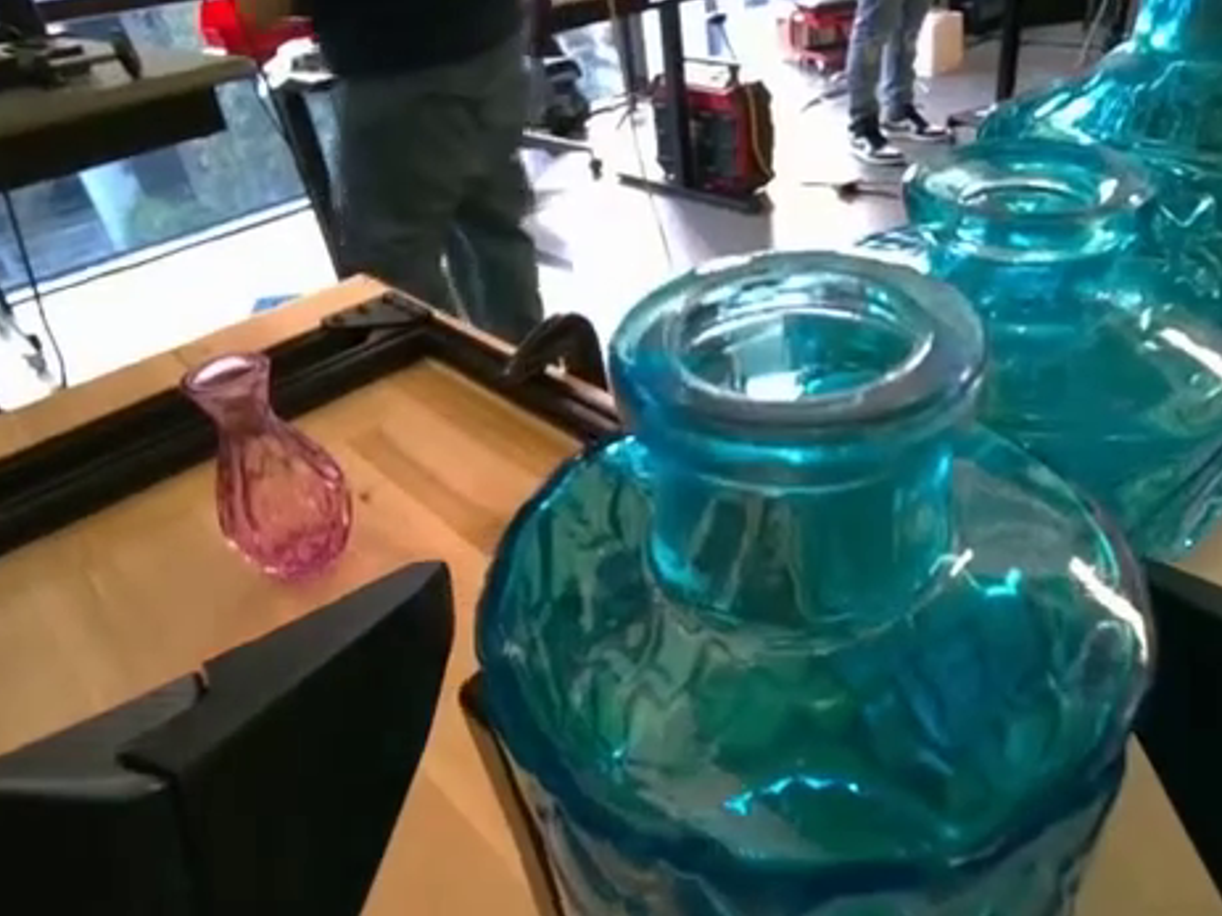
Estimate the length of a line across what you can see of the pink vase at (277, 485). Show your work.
Real span: about 11.4 cm
Edge pixels: (234, 355), (308, 578)
Span in pixels = sqrt((308 - 234)^2 + (578 - 355)^2) = 235 px
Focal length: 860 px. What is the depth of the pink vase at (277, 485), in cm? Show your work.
Distance from the camera = focal length * real span / span in pixels = 860 * 11.4 / 235 = 41.7 cm
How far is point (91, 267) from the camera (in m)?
3.076
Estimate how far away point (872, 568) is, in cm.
7.4
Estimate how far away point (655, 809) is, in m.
0.074
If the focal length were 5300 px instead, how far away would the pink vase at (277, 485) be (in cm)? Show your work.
Distance from the camera = focal length * real span / span in pixels = 5300 * 11.4 / 235 = 257.1 cm
